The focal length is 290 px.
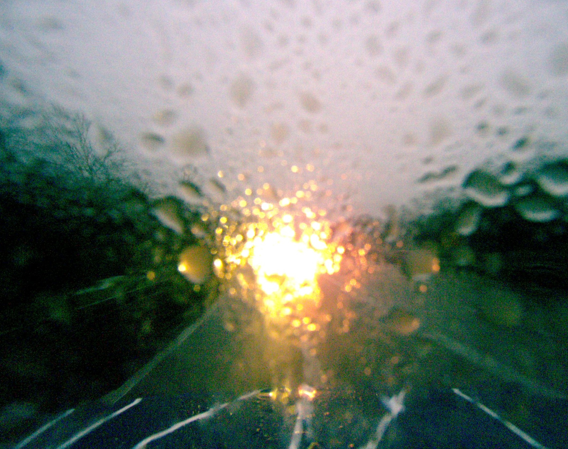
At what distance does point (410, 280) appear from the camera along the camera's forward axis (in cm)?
1244

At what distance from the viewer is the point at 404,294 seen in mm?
8756

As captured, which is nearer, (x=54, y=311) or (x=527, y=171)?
(x=54, y=311)

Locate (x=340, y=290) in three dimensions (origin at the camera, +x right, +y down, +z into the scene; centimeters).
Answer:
(200, 233, 974)

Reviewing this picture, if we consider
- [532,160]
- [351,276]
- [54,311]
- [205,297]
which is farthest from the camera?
[532,160]

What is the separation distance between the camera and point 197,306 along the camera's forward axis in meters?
7.43

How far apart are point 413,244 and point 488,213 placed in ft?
88.0

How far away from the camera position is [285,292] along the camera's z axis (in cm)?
906

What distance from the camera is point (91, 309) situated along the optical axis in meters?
6.69

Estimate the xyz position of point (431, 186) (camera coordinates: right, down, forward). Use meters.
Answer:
(39.10, -9.72, 72.46)

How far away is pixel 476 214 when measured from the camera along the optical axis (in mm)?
42366

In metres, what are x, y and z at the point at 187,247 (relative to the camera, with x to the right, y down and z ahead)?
(-10.60, 2.66, 33.11)

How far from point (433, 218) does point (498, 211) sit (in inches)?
509

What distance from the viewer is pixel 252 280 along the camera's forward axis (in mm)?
12095

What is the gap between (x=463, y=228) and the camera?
49985mm

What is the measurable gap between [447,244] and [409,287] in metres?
38.2

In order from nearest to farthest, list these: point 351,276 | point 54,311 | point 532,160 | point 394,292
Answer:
1. point 54,311
2. point 394,292
3. point 351,276
4. point 532,160

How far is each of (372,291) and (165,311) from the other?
637 cm

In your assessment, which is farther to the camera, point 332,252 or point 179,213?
point 332,252

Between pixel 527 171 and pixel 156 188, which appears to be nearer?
pixel 527 171

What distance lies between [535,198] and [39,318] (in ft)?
167

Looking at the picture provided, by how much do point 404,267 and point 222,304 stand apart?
1660 centimetres

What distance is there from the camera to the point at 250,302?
7994mm
